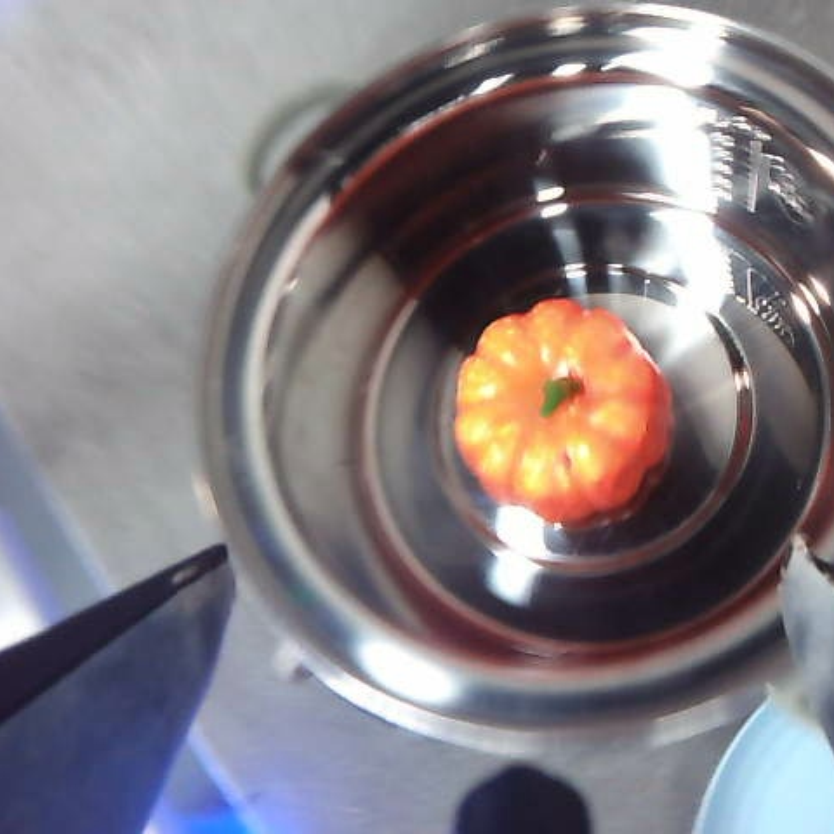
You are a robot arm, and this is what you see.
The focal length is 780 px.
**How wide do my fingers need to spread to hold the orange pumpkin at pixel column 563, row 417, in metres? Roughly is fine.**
around 0.07 m

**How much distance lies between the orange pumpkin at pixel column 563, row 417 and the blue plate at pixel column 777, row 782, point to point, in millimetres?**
around 173 mm

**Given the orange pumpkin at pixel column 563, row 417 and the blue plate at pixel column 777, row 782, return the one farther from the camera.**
the blue plate

